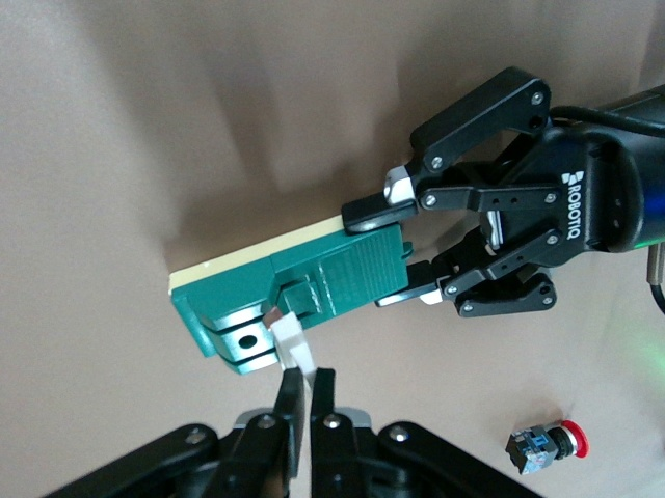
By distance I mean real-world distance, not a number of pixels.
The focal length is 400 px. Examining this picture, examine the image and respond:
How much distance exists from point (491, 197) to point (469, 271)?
5.0 cm

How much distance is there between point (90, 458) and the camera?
264mm

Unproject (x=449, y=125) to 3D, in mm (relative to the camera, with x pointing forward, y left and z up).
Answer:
(183, -52, 57)

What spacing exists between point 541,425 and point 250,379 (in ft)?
1.154

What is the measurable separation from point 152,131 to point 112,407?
0.176 meters

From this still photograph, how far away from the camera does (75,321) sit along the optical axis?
20.8 centimetres

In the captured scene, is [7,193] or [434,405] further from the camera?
[434,405]

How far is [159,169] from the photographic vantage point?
18.2 cm

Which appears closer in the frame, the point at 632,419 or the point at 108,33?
the point at 108,33

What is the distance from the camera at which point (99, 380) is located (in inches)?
9.16

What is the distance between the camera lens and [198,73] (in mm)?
166

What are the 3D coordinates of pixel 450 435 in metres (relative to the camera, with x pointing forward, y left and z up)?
(0.393, -0.113, -0.182)

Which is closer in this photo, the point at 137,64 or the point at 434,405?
the point at 137,64

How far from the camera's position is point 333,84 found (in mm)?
185

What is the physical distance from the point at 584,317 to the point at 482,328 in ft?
0.368

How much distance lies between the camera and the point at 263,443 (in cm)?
10.8

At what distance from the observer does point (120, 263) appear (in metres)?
0.199
